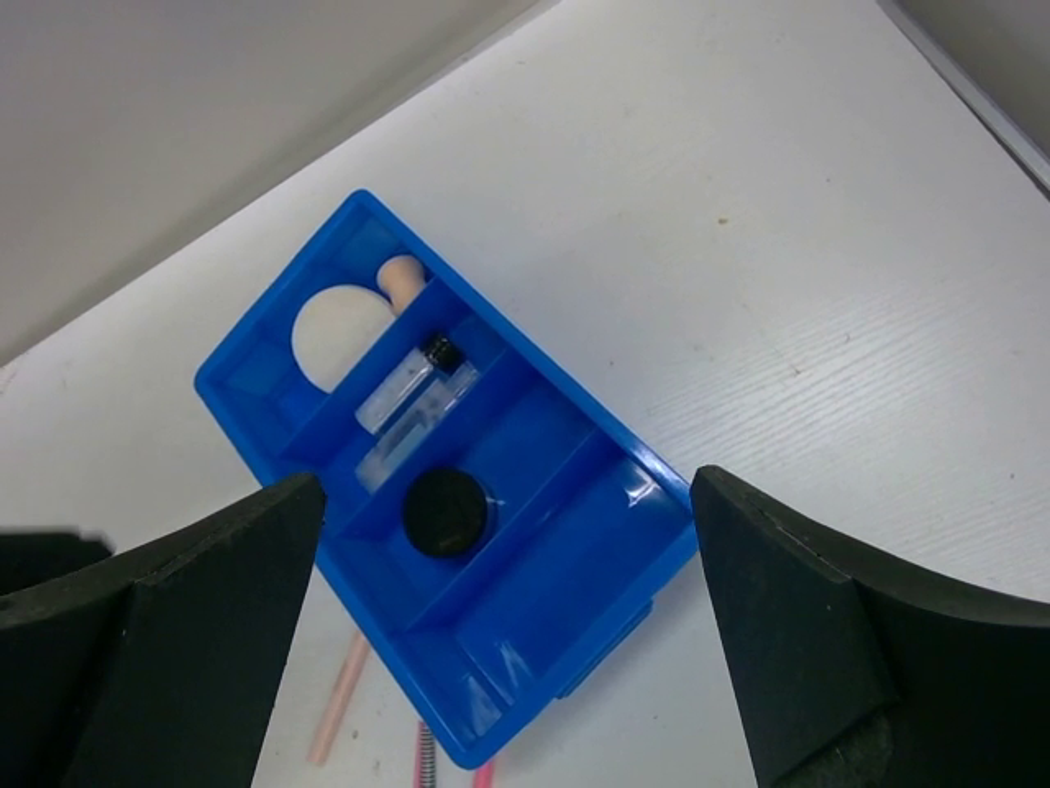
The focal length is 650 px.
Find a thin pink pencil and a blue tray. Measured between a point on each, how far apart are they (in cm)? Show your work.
Thin pink pencil: at (355, 660), depth: about 47.2 cm
Blue tray: at (494, 632), depth: about 43.6 cm
Gap across the image: about 10.9 cm
Depth gap = 47.2 - 43.6 = 3.6 cm
Straight-line distance = sqrt(gap across the image^2 + depth gap^2) = sqrt(10.9^2 + 3.6^2) = 11.5 cm
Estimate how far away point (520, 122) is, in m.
0.54
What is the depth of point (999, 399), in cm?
37.2
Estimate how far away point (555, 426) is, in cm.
45.6
